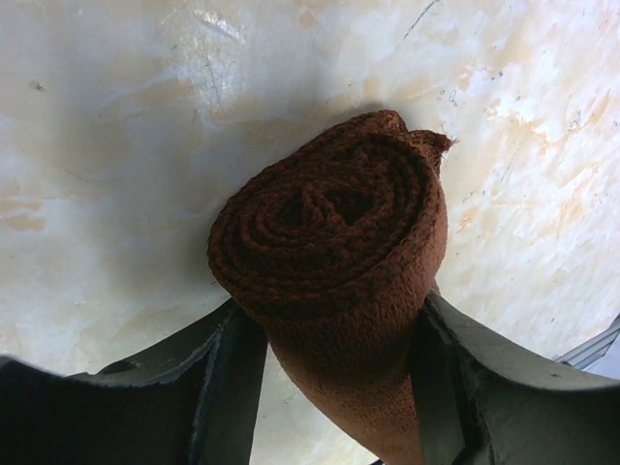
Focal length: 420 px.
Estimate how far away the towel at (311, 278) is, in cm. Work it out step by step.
Physical span ≈ 5.9 cm
Edges: (210, 267), (427, 291)
Span in the image = √((427 - 210)² + (291 - 267)²) = 218 px
Distance = focal length · physical span / span in the image = 420 · 5.9 / 218 = 11.4 cm
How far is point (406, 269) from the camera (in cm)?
10.2
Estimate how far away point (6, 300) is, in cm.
10.2
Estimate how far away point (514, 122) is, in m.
0.196
